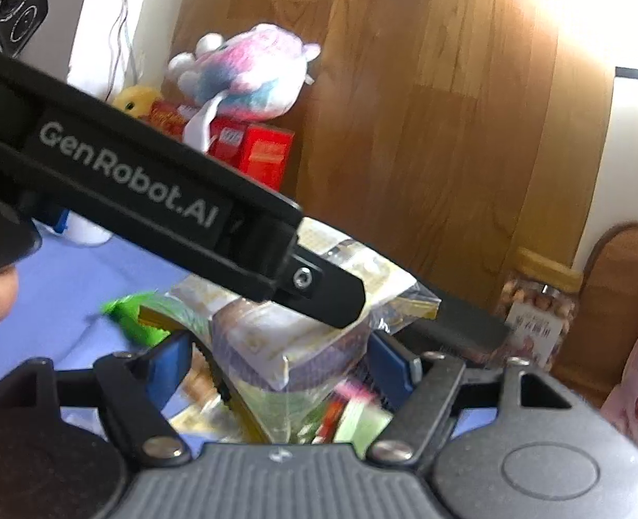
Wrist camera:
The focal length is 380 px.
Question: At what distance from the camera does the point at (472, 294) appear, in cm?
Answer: Approximately 48.8 cm.

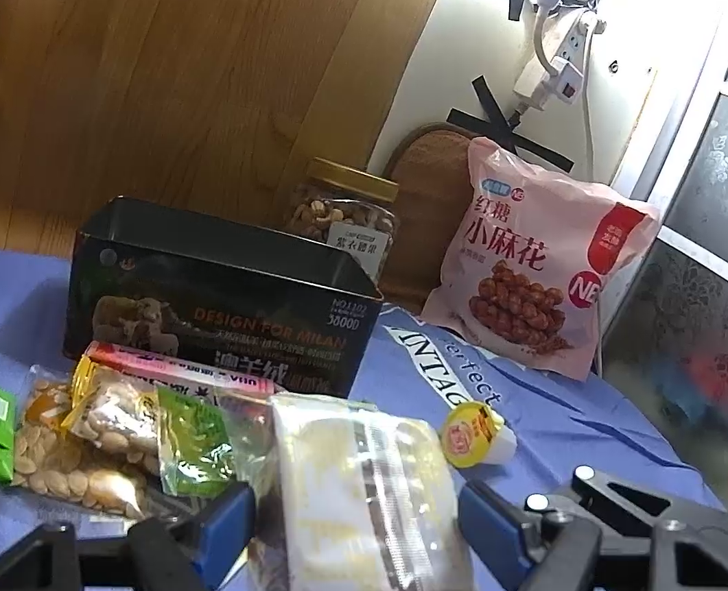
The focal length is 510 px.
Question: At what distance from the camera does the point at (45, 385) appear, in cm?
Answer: Approximately 24.5 cm.

